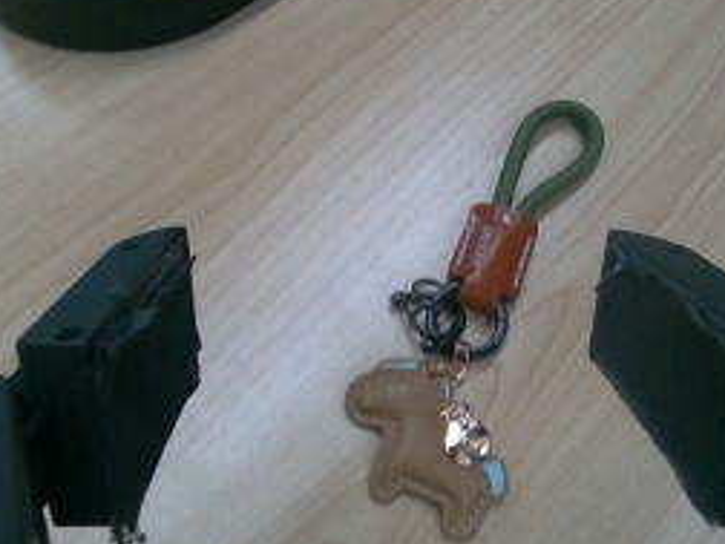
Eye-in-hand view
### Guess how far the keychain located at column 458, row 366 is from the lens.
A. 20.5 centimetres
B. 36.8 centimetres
A. 20.5 centimetres

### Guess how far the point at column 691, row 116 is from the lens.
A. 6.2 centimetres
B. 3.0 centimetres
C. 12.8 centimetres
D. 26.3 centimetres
D. 26.3 centimetres

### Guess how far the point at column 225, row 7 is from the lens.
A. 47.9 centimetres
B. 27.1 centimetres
B. 27.1 centimetres

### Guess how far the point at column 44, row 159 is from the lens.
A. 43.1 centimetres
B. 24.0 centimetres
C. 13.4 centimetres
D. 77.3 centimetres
B. 24.0 centimetres

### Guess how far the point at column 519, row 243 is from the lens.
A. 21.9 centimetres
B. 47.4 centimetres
A. 21.9 centimetres

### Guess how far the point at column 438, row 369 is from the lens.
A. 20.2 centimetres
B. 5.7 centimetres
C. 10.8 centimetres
A. 20.2 centimetres

